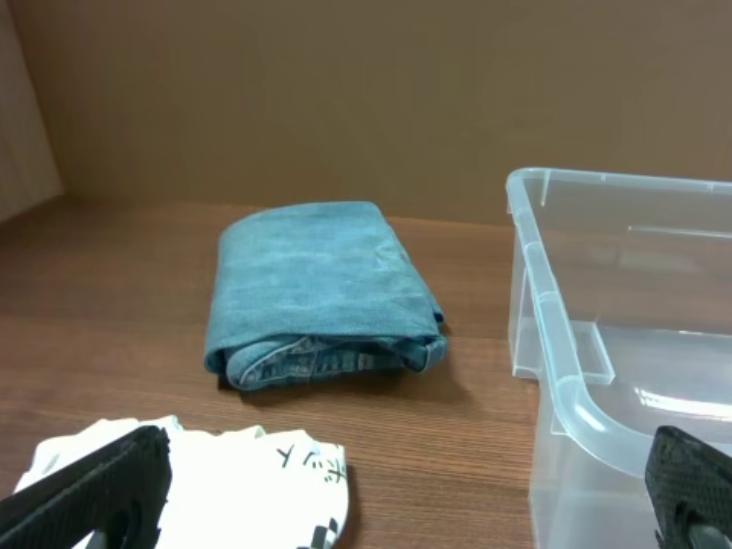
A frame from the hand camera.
The estimated depth of point (170, 336) from the camera is 41.1 cm.
Between point (711, 84) and point (325, 516), the distance is 54.7 cm.
Of point (711, 84) and point (325, 516), the lower depth value goes to point (325, 516).
Between point (511, 25) and point (250, 276), the greater distance from the camera belongs to point (511, 25).
The depth of point (499, 278) is 49.0 cm.
Taking depth into account, point (170, 336) and point (250, 276) are 8.0 cm apart.
